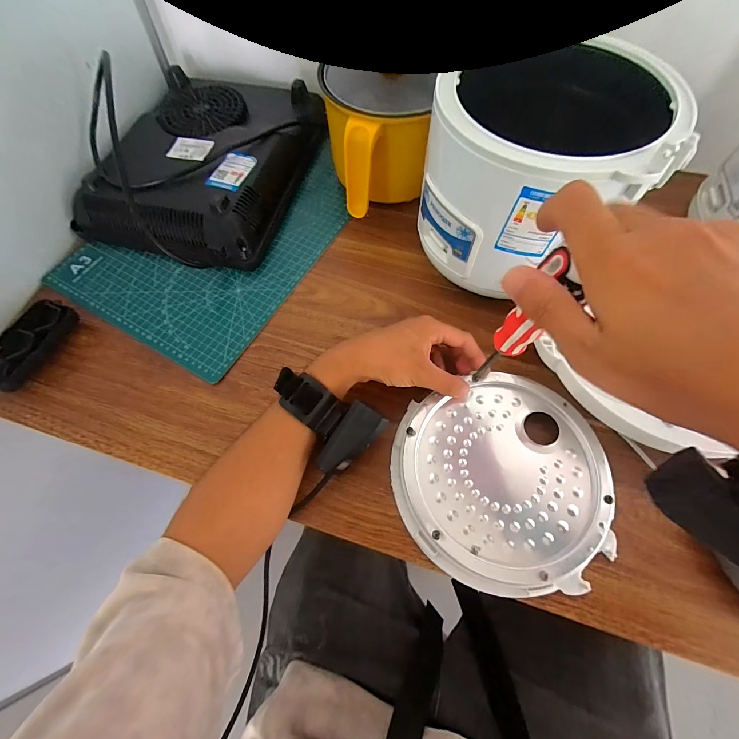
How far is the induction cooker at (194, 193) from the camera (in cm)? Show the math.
Edges: (86, 174), (307, 174)
True size ≈ 31.3 cm
Size in the image = 307 - 86 = 221 px
Focal length ≈ 340 px
Distance from the camera = focal length × true size / size in the image = 340 × 31.3 / 221 = 48.2 cm
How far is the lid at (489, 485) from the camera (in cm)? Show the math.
Edges: (505, 373), (506, 598)
True size ≈ 20.9 cm
Size in the image = √((506 - 505)² + (598 - 373)²) = 225 px
Distance from the camera = focal length × true size / size in the image = 340 × 20.9 / 225 = 31.6 cm
